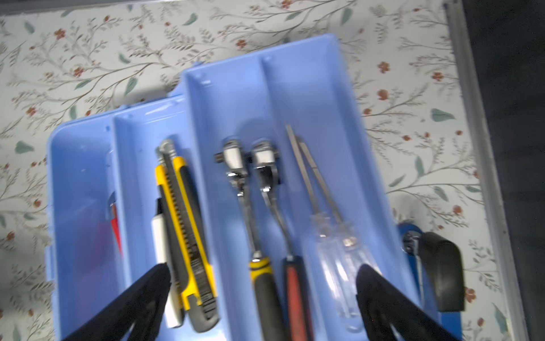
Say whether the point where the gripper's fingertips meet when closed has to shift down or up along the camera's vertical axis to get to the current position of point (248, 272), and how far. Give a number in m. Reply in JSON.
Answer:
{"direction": "down", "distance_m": 0.023}

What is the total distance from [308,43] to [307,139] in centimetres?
7.0

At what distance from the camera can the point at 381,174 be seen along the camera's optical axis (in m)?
0.26

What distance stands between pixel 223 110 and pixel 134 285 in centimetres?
12.6

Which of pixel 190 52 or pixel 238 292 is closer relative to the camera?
pixel 238 292

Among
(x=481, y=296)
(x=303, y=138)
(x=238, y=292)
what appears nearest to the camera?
(x=238, y=292)

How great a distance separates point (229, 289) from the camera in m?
0.13

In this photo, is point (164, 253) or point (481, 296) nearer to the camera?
point (164, 253)

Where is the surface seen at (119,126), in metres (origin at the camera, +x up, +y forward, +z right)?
(0.035, 0.181, -0.136)

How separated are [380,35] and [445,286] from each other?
0.30 metres

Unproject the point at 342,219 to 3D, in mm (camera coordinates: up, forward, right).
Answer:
(-36, 139, 58)

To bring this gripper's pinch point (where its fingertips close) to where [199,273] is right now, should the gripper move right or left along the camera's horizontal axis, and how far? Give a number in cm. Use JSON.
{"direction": "left", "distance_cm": 5.2}

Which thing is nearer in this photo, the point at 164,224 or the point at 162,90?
the point at 164,224

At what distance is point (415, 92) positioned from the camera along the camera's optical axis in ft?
0.88

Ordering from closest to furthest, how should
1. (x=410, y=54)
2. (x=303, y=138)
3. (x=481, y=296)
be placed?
1. (x=303, y=138)
2. (x=481, y=296)
3. (x=410, y=54)

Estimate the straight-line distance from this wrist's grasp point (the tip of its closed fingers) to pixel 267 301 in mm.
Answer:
45

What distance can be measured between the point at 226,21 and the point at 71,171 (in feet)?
0.94

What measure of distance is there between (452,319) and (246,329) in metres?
0.20

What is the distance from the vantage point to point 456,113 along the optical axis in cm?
26.1

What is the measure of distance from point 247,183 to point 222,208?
26 mm

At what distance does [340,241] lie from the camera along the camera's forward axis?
134mm

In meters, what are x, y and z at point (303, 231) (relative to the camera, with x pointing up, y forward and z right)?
(-0.042, 0.132, 0.028)

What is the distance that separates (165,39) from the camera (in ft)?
0.99

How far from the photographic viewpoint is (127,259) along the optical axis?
160mm

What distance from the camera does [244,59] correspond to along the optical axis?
0.15 meters

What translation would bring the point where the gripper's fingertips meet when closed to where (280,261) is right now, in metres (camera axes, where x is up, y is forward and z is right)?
(-0.013, 0.042, 0.013)

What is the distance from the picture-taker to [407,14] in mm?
285
